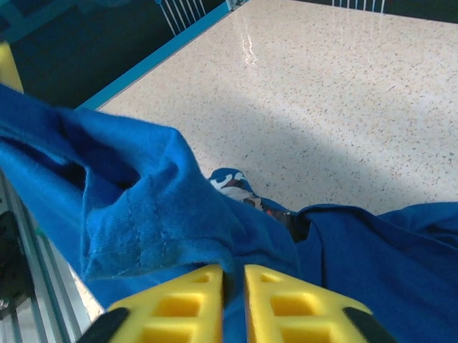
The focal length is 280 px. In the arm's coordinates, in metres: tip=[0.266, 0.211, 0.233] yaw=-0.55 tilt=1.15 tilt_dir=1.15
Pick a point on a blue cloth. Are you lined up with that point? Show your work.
Blue cloth: at (122, 203)
Spot straight below the gripper: (234, 278)
Offset right in the image ≈ -0.027 m
Offset up in the image ≈ 0.016 m
Image right, in the arm's axes = (cos(yaw), sin(yaw)) = (cos(-0.55), sin(-0.55)) = (0.853, -0.523)
Image up, in the arm's axes = (-sin(yaw), cos(yaw)) = (0.523, 0.853)
Move = offset right * image right + offset up * image up = -0.027 * (0.853, -0.523) + 0.016 * (0.523, 0.853) = (-0.015, 0.028) m
Goal = tip + move = (0.266, 0.211) + (-0.015, 0.028) = (0.251, 0.239) m
Length of the move = sqrt((-0.015)^2 + 0.028^2) = 0.032 m
Lined up (within 0.02 m)? 0.032 >= 0.02, so no
